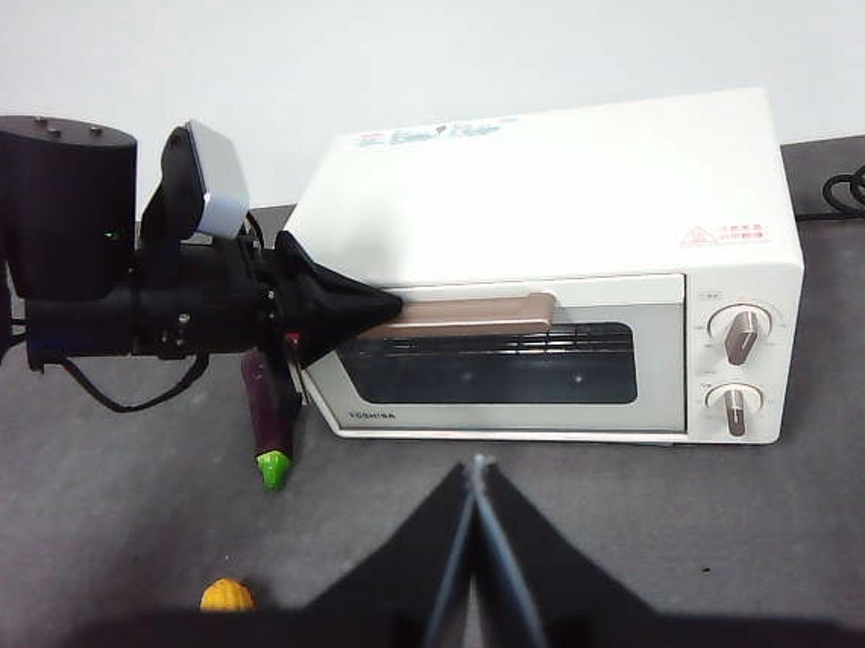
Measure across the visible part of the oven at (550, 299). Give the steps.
Actual size ≈ 26.5 cm
Edge pixels: (530, 114), (566, 438)
Size in the image = sqrt((566 - 530)^2 + (438 - 114)^2) = 326 px
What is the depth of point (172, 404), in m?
0.707
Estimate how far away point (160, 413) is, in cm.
70.2
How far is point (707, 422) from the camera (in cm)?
50.0
